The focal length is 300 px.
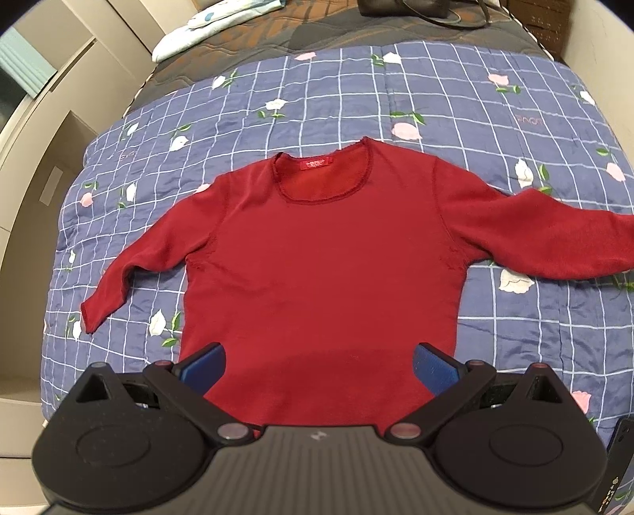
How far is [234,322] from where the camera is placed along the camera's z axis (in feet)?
1.318

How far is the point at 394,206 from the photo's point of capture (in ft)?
1.288

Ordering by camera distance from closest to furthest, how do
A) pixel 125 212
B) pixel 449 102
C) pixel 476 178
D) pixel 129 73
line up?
pixel 476 178 < pixel 449 102 < pixel 125 212 < pixel 129 73

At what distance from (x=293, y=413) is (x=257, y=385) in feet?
0.199

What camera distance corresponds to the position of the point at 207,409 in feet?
0.221

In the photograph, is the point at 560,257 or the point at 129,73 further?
the point at 129,73

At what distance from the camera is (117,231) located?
569mm

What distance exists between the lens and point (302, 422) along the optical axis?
33.5cm

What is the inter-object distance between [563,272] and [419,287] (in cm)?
21.4

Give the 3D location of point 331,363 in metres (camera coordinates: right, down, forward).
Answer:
(0.015, 0.108, 0.348)

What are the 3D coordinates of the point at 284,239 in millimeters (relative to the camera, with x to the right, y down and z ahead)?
(-51, -52, 428)

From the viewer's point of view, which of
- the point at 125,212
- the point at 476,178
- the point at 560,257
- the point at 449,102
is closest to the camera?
the point at 560,257

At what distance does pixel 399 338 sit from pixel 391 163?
252 mm

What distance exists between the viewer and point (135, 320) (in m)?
0.472

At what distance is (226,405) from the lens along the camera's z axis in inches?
14.34

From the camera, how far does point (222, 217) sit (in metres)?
0.477

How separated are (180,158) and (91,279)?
36.0 cm

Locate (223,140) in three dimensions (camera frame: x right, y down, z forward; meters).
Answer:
(-0.194, -0.272, 0.531)

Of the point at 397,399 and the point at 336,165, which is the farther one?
the point at 336,165

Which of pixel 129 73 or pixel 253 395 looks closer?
pixel 253 395

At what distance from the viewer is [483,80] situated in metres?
0.424

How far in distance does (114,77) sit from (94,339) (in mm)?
1553

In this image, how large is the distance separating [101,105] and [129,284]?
1.339m
